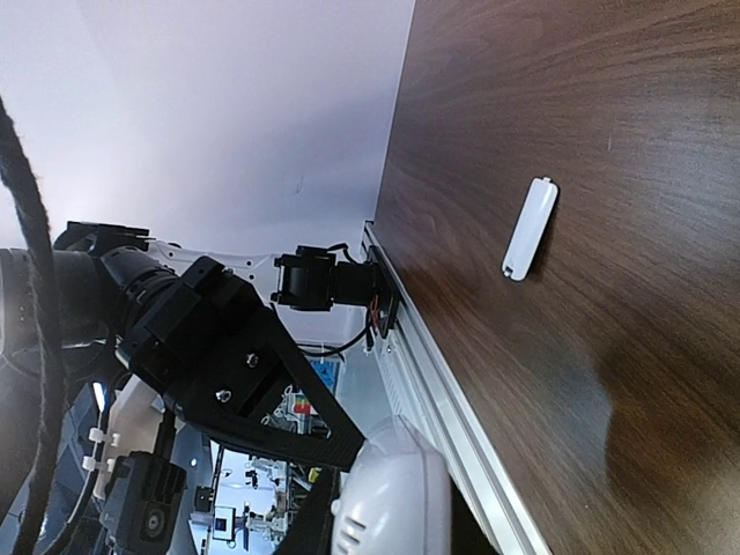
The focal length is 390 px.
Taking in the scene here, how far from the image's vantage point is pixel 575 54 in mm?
180

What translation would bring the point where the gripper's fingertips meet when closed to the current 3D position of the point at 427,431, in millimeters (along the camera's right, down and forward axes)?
(46, 89, 246)

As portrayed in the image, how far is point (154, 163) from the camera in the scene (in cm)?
65.0

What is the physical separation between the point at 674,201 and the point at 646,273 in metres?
0.032

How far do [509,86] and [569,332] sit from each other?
0.186m

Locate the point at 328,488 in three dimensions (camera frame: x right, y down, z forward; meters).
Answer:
(-0.010, 0.048, 0.079)

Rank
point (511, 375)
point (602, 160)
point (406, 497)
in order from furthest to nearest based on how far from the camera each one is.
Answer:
point (511, 375) → point (602, 160) → point (406, 497)

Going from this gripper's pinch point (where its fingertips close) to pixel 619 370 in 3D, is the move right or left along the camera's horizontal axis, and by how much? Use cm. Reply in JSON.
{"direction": "right", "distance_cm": 10.3}

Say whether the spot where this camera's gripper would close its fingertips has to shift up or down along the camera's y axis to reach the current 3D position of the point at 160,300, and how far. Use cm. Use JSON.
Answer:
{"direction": "up", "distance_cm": 4.4}

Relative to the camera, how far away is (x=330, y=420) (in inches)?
6.08

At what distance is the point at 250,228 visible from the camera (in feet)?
2.384

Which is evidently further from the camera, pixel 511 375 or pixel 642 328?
pixel 511 375

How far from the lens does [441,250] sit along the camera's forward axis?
1.213 feet

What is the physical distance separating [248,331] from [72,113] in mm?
773

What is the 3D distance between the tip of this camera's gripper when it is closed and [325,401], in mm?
70

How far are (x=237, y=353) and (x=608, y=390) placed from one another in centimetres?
16.5

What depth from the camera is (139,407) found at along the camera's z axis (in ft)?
0.516

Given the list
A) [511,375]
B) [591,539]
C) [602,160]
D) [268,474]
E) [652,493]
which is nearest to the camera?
[652,493]

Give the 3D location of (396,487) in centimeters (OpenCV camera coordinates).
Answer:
(0.4, 4.0, 6.6)

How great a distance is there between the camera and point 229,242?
731 mm

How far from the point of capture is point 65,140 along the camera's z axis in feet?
1.954

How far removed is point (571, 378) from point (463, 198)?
0.198 meters

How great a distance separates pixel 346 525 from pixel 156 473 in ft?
0.448

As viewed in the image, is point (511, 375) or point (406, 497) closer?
point (406, 497)

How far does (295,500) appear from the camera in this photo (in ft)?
10.023

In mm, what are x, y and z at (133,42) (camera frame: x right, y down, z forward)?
(-458, -441, 553)

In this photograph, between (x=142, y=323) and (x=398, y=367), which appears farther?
(x=398, y=367)
